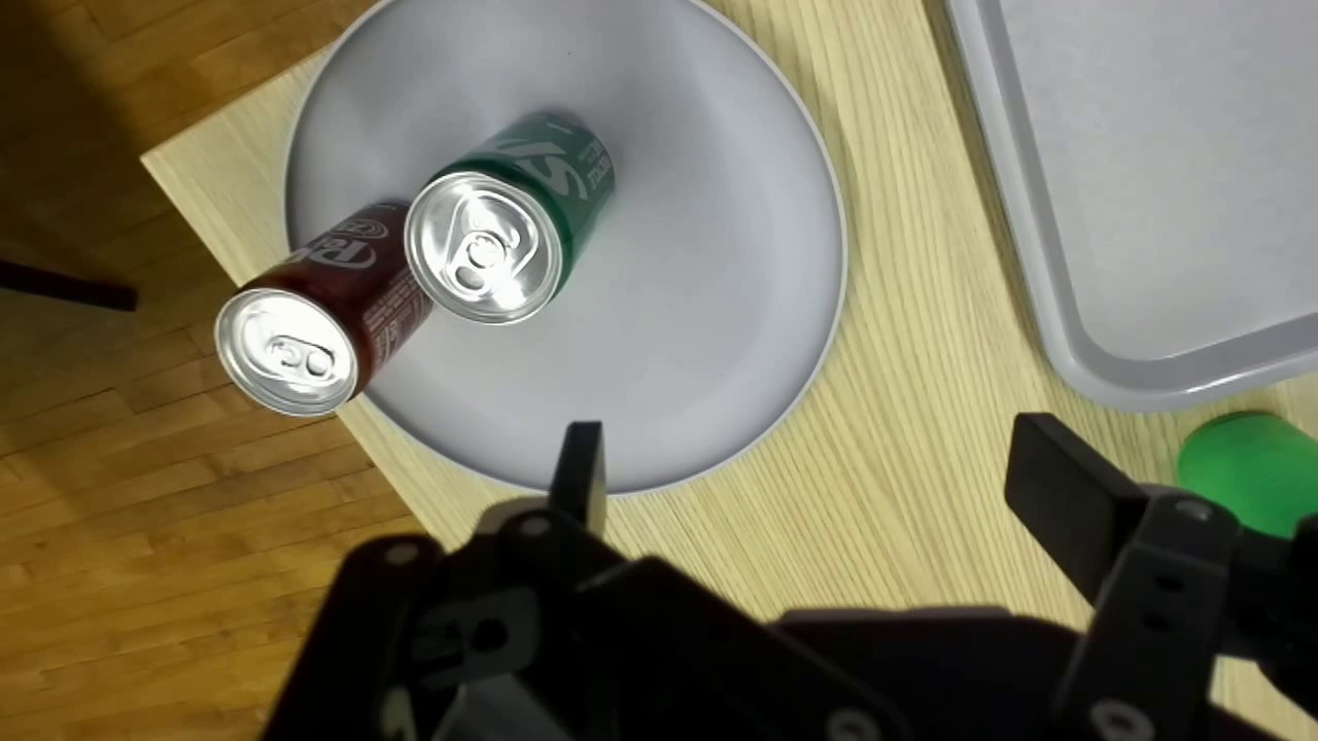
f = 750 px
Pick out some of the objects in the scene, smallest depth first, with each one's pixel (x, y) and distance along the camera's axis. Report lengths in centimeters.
- green soda can: [500, 230], 24.7 cm
- dark red soda can: [307, 334], 27.6 cm
- gray plastic tray: [1155, 164], 31.8 cm
- green cup: [1261, 468], 33.5 cm
- round gray plate: [704, 298], 36.6 cm

